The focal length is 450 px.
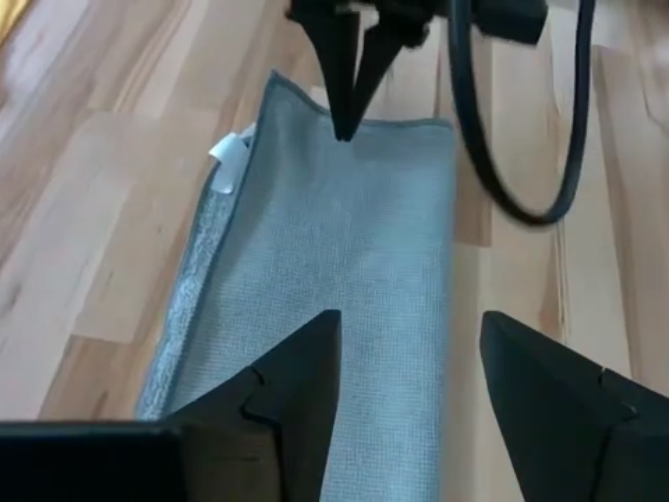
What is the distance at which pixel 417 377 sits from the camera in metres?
0.240

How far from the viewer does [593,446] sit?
2.31 inches

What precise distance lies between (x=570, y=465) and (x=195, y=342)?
0.205 metres

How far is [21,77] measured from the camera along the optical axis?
0.301m

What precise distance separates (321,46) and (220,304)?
0.147 meters

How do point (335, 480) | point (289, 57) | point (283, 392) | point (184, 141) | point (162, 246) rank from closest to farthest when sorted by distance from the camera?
point (283, 392), point (335, 480), point (162, 246), point (184, 141), point (289, 57)

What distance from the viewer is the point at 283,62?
32.9 cm

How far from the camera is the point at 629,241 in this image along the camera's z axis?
29.0 centimetres

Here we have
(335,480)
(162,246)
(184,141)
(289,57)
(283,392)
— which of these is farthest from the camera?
(289,57)

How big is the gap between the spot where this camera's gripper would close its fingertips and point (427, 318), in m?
0.151

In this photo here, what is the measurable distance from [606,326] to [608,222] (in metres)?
0.078

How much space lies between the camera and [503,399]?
0.088 meters

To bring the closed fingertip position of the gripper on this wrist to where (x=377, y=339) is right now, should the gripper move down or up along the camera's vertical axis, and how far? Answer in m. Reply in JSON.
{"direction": "down", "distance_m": 0.029}

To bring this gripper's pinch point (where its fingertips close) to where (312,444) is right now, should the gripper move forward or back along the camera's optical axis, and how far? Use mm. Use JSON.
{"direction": "back", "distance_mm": 30}

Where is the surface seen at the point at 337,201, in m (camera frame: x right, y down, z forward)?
(0.003, -0.031, 0.282)

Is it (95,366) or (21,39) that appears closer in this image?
(95,366)

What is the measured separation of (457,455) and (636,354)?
0.130m

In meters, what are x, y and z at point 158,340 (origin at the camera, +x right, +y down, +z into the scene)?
(-0.089, 0.046, 0.239)

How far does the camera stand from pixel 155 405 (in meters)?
0.225

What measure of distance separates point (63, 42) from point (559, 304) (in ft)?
1.195

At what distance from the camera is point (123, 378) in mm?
230

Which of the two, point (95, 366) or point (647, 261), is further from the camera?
point (647, 261)

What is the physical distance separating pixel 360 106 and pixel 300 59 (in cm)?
10.4

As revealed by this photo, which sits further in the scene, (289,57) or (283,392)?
(289,57)

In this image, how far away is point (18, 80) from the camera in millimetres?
300

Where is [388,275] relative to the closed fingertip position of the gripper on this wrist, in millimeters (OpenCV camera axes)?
(11, -6, 156)

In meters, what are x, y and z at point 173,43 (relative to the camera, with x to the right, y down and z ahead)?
(-0.111, -0.144, 0.326)
